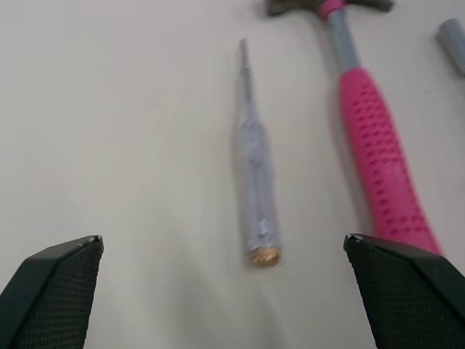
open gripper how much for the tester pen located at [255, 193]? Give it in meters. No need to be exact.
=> 0.02 meters
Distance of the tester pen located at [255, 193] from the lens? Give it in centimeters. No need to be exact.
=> 16 centimeters from the camera.
